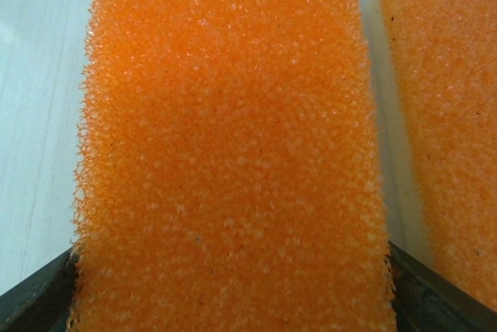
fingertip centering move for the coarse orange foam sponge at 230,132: 0.1 cm left, then 3.1 cm up.
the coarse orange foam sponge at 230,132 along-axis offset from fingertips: 1.0 cm.
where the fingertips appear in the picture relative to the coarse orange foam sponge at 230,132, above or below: Below.
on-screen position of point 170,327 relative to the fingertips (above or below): Below.
